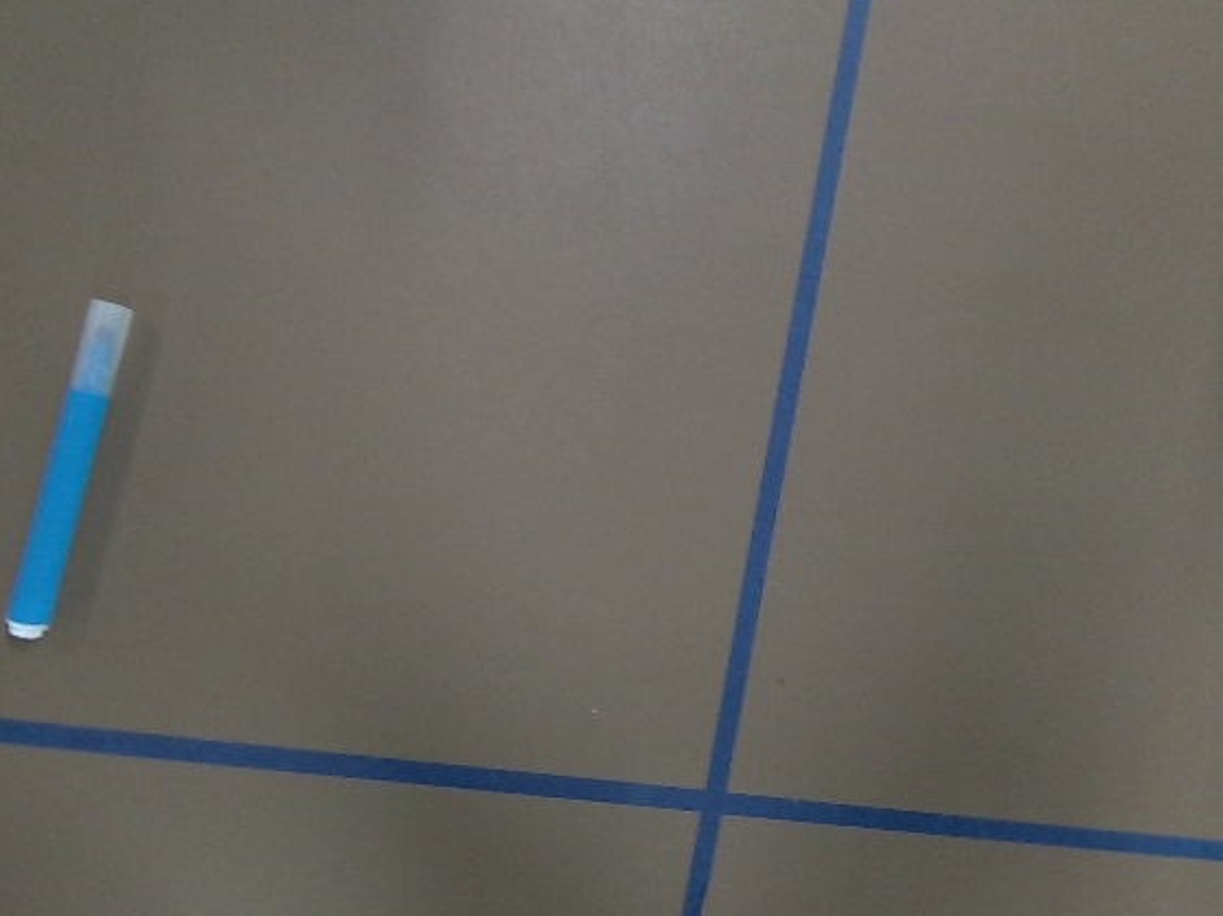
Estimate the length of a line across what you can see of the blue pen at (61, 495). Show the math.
Real size ≈ 13.3 cm
Opposite edges: (24, 639), (112, 302)
Apparent size = √((112 - 24)² + (639 - 302)²) = 348 px
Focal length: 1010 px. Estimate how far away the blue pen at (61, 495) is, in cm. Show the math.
Distance = focal length · real size / apparent size = 1010 · 13.3 / 348 = 38.6 cm
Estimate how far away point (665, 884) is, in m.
0.444
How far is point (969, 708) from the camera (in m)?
0.464
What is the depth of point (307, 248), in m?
0.407
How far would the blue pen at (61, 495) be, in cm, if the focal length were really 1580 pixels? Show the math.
Distance = focal length · real size / apparent size = 1580 · 13.3 / 348 = 60.4 cm
